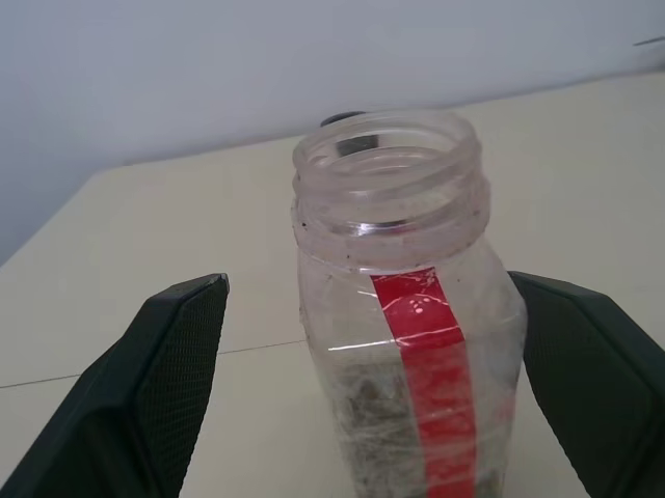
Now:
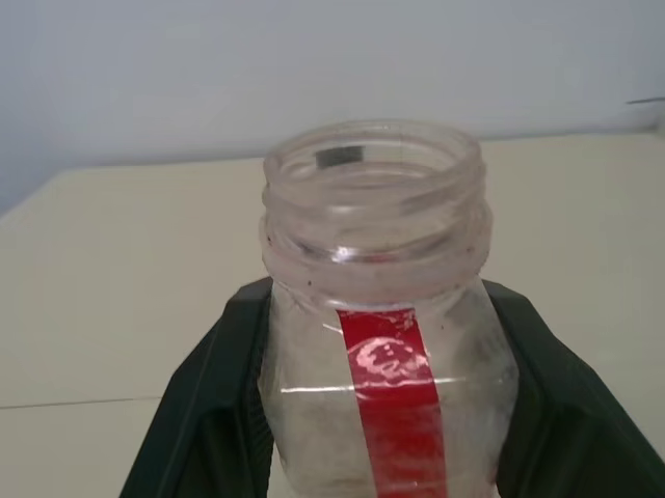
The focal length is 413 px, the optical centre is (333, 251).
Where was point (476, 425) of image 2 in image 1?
moved
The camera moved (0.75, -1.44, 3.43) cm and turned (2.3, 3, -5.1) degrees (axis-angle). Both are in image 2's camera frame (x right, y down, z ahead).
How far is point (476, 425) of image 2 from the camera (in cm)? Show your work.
Same point in image 1: it moved, so can't triangulate
Depth by eye ≈ 6.4 cm
